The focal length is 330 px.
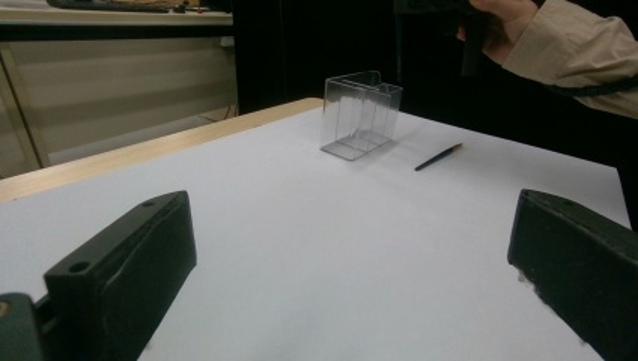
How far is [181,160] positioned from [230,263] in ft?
0.651

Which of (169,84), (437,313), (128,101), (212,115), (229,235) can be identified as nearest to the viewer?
(437,313)

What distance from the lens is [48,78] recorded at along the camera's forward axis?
1.185m

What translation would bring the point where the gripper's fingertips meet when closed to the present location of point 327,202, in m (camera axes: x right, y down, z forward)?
(-0.001, 0.017, 0.242)

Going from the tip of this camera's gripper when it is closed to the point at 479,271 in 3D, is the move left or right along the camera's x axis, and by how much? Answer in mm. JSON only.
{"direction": "right", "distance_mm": 129}

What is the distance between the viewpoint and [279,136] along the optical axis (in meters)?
0.505

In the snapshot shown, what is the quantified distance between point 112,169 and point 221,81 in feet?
5.242

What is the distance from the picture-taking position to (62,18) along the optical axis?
1.091m

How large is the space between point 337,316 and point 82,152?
1.540 meters

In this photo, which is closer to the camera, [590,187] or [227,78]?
[590,187]

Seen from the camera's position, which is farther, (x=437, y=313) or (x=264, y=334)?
(x=437, y=313)

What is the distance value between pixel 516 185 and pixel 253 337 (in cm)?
39.1

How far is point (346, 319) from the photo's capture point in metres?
0.226

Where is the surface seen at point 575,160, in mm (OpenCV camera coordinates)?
(416, -32, 522)

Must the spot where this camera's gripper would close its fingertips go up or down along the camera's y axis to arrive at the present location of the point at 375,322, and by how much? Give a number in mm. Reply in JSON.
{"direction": "down", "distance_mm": 93}

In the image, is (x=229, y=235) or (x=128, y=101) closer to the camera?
(x=229, y=235)

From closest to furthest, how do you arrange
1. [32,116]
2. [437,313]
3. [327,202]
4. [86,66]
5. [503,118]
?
[437,313] < [327,202] < [503,118] < [32,116] < [86,66]

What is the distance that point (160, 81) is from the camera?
5.117 feet

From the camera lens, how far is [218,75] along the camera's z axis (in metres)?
1.849

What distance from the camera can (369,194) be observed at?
378 millimetres

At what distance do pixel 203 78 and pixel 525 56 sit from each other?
65.76 inches

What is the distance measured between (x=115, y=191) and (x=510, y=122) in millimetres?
960

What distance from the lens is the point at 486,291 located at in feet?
0.855

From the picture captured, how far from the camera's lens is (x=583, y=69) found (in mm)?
383

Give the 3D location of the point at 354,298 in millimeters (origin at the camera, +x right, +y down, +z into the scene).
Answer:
(27, 88, 242)

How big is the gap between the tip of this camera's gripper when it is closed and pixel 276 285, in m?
0.159

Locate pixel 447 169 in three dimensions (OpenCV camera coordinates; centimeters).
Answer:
(18.2, -1.5, 45.7)
